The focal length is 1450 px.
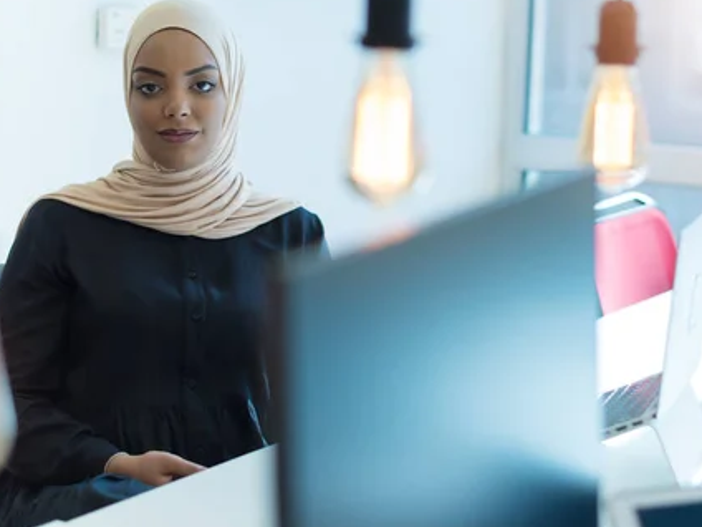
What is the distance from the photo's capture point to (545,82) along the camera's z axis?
181 inches

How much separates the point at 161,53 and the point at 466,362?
146 centimetres

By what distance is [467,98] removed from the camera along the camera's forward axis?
4451mm

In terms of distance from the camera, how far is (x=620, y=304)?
9.90ft

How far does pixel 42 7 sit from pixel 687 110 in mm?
2078

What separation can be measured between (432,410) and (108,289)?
1.40 metres

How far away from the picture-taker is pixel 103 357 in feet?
7.46

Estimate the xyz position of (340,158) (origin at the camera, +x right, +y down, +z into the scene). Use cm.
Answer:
(-3, -29, 398)

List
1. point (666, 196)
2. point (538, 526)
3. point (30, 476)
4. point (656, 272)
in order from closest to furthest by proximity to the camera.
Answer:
point (538, 526), point (30, 476), point (656, 272), point (666, 196)

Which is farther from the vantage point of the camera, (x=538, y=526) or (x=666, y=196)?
(x=666, y=196)

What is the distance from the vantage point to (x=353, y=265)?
83 cm

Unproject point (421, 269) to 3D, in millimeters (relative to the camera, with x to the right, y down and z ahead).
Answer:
(45, 4, 923)

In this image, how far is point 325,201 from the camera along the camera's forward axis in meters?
3.96

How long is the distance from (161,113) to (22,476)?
0.61 metres

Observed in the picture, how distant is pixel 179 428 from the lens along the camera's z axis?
2.28 metres

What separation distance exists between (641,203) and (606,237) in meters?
0.39

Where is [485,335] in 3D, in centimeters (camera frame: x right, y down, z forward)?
(10, 5, 102)

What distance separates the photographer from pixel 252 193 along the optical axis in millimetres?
2488

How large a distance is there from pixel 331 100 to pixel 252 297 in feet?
5.40

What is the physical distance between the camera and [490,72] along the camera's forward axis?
4.56 m

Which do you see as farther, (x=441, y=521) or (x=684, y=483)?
(x=684, y=483)

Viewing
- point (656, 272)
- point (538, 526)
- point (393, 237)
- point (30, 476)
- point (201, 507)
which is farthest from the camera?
point (656, 272)

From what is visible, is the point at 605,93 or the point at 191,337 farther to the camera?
the point at 191,337
